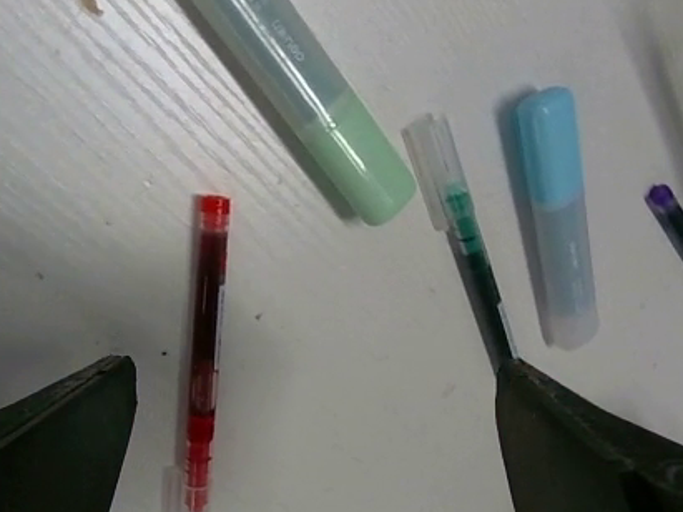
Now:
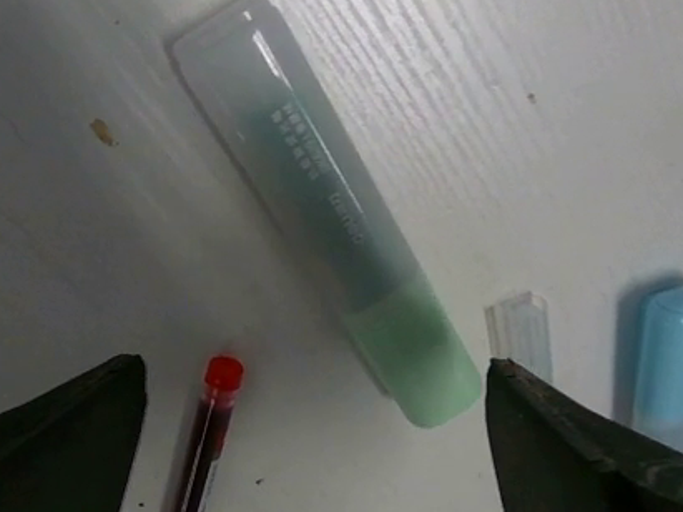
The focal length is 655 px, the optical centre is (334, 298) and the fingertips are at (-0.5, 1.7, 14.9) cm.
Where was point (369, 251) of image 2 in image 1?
[310, 69]
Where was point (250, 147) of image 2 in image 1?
out of view
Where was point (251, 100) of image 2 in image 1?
out of view
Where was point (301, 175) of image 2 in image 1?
[249, 8]
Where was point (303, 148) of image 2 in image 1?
out of view
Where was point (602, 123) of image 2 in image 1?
out of view
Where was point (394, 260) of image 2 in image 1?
[328, 75]
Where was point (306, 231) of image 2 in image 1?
[260, 58]
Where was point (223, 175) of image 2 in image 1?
[188, 28]
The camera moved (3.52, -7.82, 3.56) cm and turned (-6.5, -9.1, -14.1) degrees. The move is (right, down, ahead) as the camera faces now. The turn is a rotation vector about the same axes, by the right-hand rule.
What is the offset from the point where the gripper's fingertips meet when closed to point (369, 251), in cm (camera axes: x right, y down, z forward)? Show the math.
Same point in image 1: (310, 69)
Lens distortion: small
With the camera's turn undone = (310, 69) rotated by (6.5, 9.1, 14.1) degrees = (485, -7)
Parallax in y = -7 - 251 = -258 px
Pixels from centre = -7 - 298 = -305 px
Depth = (focal length × move down - pixels from centre × move ahead) / parallax = (655 × (-7.82) - (-305) × 3.56) / (-258) = (-5122.1 - (-1085.8)) / (-258) = -4036.3 / (-258) = 15.6 cm
Right of the camera = (x - centre x) × depth / focal length = (369 - 334) × 15.6 / 655 = 0.8 cm
Down from the camera = (y - centre y) × depth / focal length = (251 - 298) × 15.6 / 655 = -1.1 cm
From the fingertips = (right, down, depth) - fingertips = (0.8, -1.1, 15.6) - (-0.5, 1.7, 14.9) = (1.3, -2.8, 0.7) cm
Between the fingers? no
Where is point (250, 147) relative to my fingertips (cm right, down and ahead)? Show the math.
Same point in image 1: out of view, so can't triangulate
Depth by eye ≈ 13.9 cm
Right of the camera = (x - centre x) × depth / focal length = (250 - 334) × 13.9 / 655 = -1.8 cm
Down from the camera = (y - centre y) × depth / focal length = (147 - 298) × 13.9 / 655 = -3.2 cm
From the fingertips = (right, down, depth) - fingertips = (-1.8, -3.2, 13.9) - (-0.5, 1.7, 14.9) = (-1.3, -4.9, -1.0) cm
Between the fingers? no
